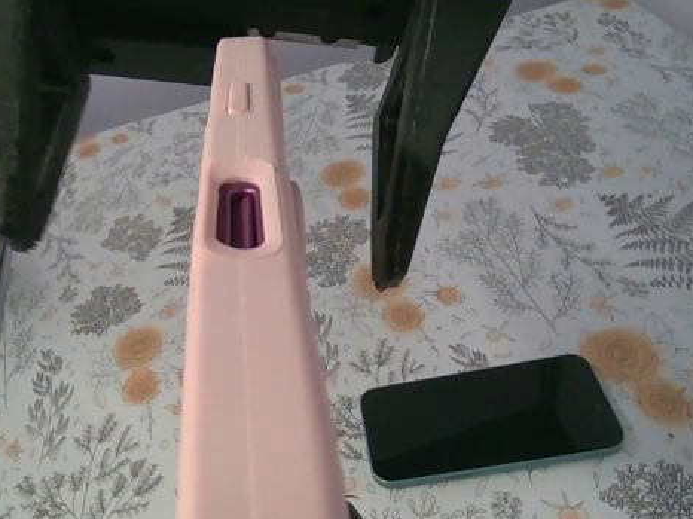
**Question:** Would tapping the black phone at <519, 414> from the right move it closer to the middle of the image?
**Answer:** yes

**Question:** Drag the black phone at <519, 414> horizontally toward the nearest side edge of the frame. Which of its sides is at the front, left or right?
**Answer:** right

